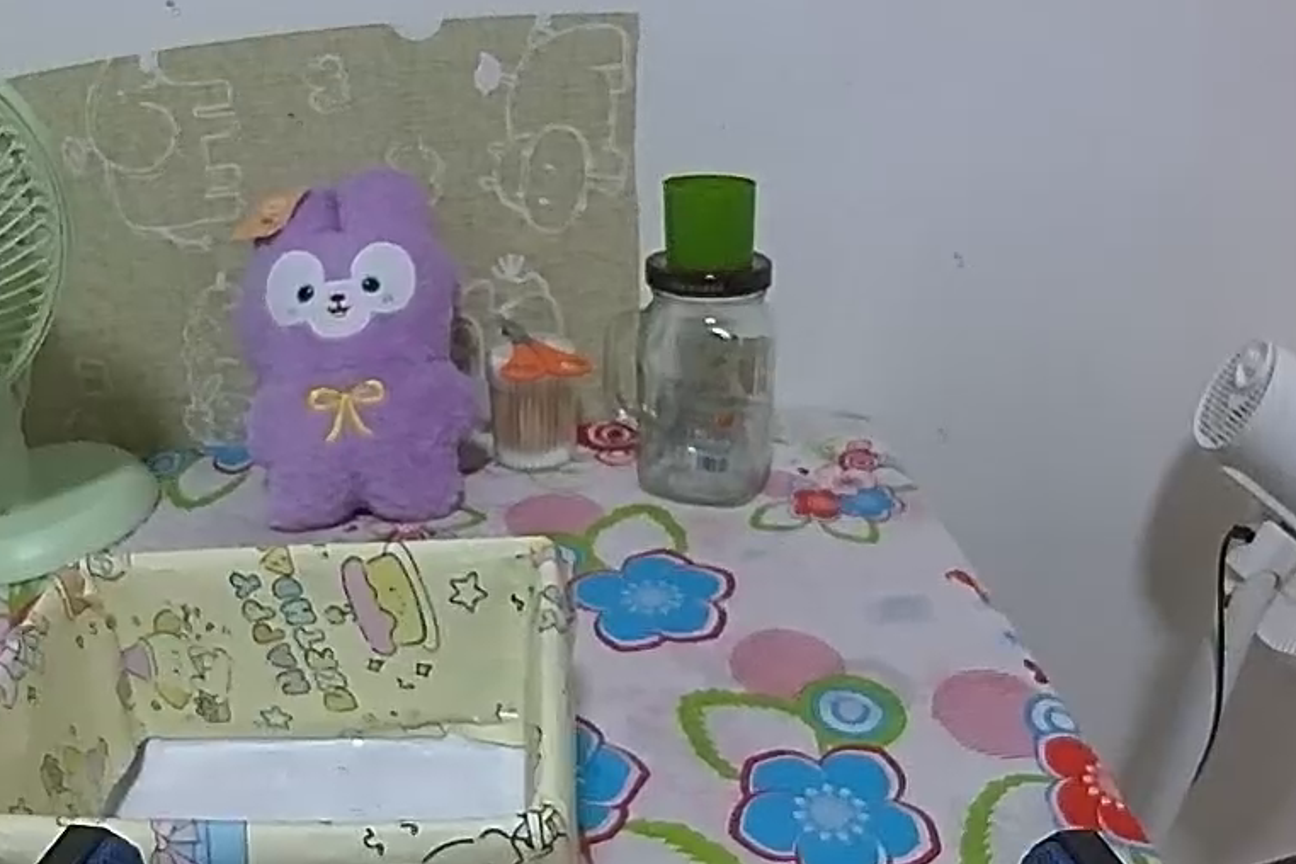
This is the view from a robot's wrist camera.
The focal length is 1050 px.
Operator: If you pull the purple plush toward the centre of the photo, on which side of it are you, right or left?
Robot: right
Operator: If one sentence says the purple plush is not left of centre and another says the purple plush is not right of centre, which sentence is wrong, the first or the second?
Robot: the first
